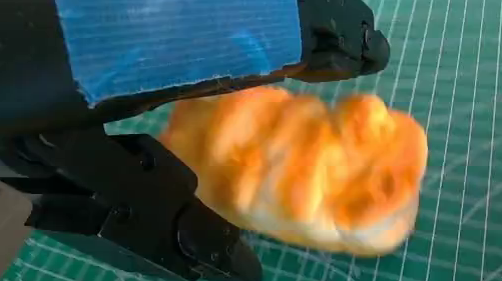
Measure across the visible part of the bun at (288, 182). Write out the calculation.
Physical size: about 5.6 cm
Opposite edges: (281, 240), (300, 95)
Size in pixels = sqrt((300 - 281)^2 + (240 - 95)^2) = 146 px
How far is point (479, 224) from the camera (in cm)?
15.6
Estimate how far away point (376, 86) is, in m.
0.202
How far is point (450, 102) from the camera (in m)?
0.189
